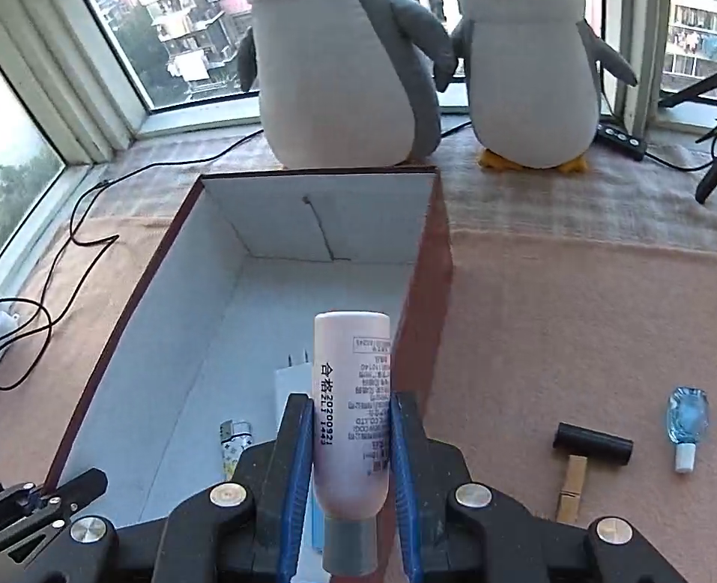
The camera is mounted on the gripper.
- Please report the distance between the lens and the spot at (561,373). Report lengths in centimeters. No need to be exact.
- The spot at (561,373) sits about 29cm away.
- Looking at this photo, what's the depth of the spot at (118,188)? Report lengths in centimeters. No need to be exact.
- 57cm from the camera.
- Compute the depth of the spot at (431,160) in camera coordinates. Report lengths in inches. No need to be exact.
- Somewhere near 18in.
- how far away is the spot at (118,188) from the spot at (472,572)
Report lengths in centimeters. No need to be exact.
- Somewhere around 65cm.
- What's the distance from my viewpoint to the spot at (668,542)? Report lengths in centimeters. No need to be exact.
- The camera is 21cm from the spot at (668,542).
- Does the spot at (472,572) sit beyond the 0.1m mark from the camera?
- No
